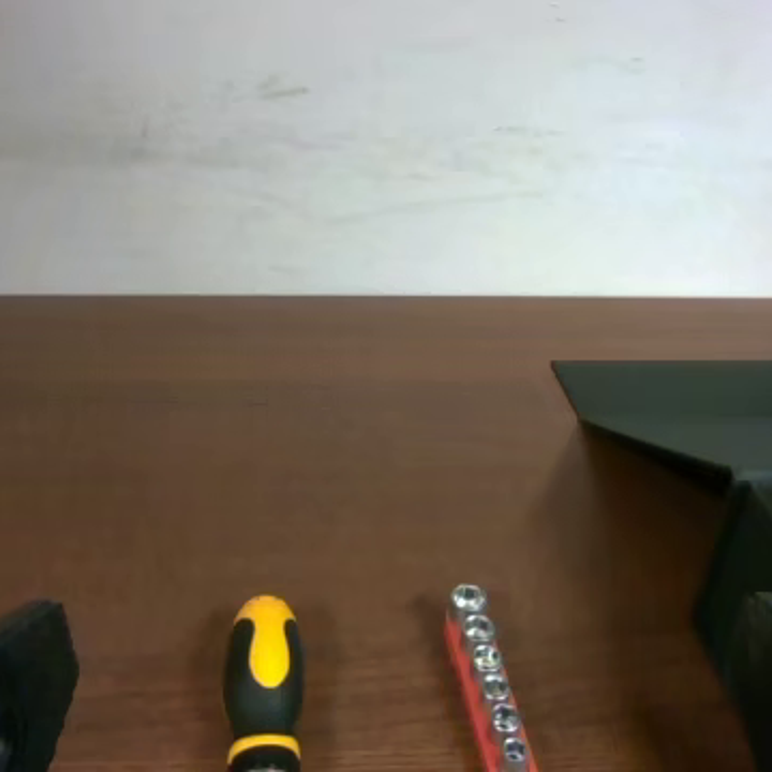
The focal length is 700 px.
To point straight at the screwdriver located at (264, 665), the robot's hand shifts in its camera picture down.
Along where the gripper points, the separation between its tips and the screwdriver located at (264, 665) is 111 millimetres.
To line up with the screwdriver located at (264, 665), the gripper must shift left.
